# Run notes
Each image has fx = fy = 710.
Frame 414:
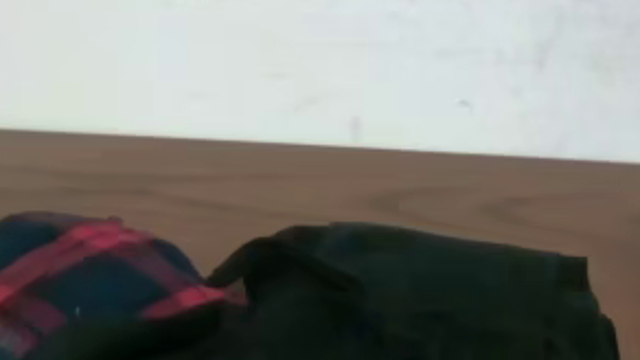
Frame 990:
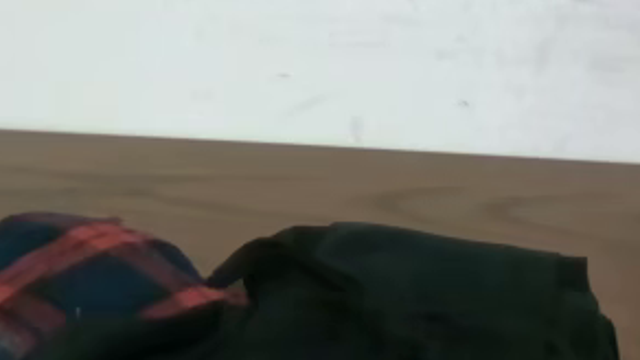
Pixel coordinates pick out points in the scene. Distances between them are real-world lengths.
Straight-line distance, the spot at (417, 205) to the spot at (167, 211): 182 mm.
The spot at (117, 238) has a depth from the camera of 379 mm.
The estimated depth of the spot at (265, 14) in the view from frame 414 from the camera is 582 mm.
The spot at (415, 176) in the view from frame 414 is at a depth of 569 mm.
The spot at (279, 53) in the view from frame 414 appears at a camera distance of 593 mm.
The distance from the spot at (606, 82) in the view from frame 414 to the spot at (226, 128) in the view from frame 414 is 313 mm.
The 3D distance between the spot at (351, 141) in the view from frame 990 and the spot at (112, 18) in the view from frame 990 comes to 219 mm.
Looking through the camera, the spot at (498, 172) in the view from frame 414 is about 577 mm away.
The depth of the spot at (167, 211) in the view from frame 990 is 515 mm.
